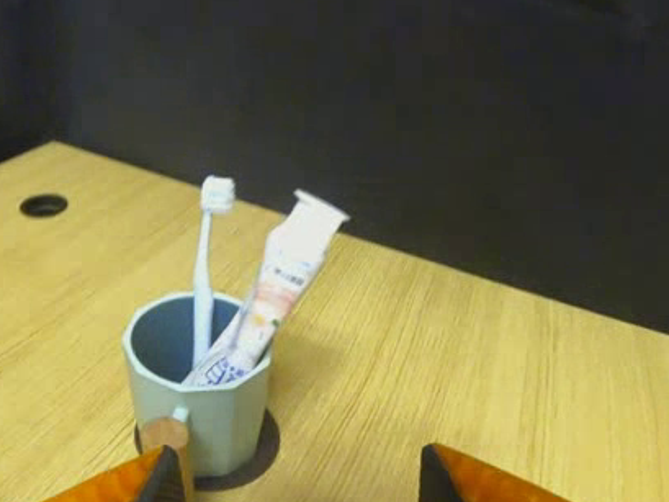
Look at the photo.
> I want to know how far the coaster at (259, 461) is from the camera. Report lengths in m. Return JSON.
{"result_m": 0.322}
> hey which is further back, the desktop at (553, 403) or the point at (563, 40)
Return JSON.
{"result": "desktop at (553, 403)"}
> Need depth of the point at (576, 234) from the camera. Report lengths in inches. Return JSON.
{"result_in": 17.0}
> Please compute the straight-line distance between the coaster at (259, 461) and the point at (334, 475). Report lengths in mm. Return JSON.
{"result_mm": 51}
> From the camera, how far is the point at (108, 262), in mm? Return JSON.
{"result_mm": 485}
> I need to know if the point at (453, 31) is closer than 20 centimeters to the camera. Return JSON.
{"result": false}
